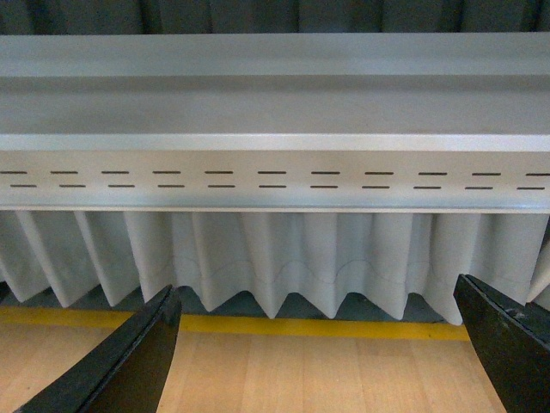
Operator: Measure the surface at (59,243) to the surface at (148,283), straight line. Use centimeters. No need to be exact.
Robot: 23 centimeters
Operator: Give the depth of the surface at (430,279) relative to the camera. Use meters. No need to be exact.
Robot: 0.77 meters
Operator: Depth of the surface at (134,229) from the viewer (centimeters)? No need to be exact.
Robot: 69 centimeters
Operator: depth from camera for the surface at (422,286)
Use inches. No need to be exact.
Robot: 32 inches
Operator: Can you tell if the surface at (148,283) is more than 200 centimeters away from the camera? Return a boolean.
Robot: false
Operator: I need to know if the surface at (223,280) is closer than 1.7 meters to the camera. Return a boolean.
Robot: true
